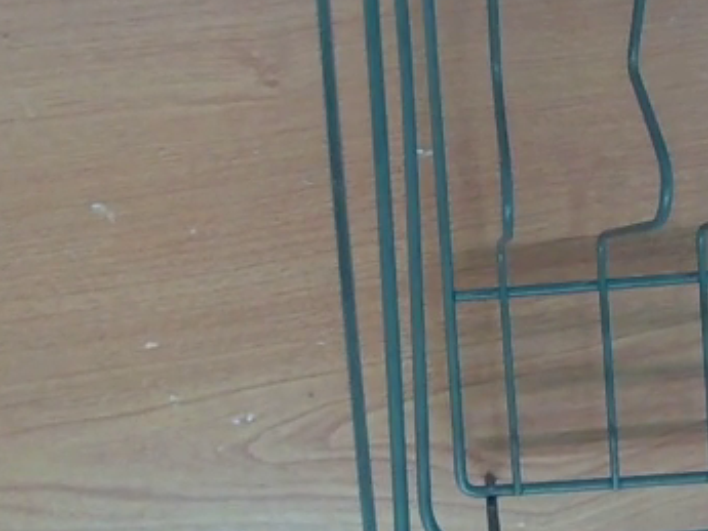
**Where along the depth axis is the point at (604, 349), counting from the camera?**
24.8 centimeters

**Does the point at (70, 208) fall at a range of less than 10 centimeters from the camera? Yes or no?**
No

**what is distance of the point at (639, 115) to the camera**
25.6 centimeters

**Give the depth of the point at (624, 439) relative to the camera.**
25.8 centimeters

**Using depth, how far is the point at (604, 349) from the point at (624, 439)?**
3.4 centimeters

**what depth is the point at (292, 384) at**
26.1 centimeters

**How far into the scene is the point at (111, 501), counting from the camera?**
26.5 centimeters

